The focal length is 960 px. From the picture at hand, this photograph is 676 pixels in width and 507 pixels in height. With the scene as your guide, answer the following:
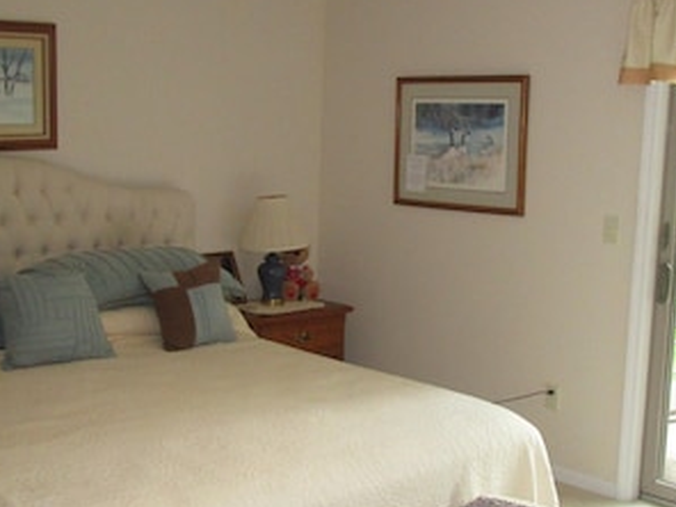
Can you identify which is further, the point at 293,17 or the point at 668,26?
the point at 293,17

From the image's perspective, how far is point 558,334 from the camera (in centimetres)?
426

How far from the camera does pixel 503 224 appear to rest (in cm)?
442

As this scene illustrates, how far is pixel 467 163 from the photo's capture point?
453 centimetres

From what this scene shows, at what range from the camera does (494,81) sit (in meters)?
4.38

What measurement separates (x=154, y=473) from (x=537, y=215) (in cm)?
238

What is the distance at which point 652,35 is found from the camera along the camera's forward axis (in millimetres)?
3790

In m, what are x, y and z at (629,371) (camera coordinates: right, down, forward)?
(1.23, 0.50, 4.03)

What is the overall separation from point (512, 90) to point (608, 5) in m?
0.56

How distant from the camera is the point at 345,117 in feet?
16.7

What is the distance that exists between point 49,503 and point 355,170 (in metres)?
3.06

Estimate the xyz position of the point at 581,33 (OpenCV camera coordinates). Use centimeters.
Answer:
(104, -94, 408)

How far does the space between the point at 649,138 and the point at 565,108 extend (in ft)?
1.38

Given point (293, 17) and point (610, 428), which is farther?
point (293, 17)

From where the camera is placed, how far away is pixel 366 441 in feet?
9.25

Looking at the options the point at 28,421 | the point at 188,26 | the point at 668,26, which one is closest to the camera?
the point at 28,421

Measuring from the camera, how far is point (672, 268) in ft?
12.9

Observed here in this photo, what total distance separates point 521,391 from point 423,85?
1.54 meters

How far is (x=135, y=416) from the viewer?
294cm

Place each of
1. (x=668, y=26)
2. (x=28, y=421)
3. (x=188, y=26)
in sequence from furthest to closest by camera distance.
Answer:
(x=188, y=26) → (x=668, y=26) → (x=28, y=421)

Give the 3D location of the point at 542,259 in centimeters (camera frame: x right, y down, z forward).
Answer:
(92, 3, 429)

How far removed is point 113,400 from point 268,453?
68 centimetres

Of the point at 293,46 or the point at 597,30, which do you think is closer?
the point at 597,30
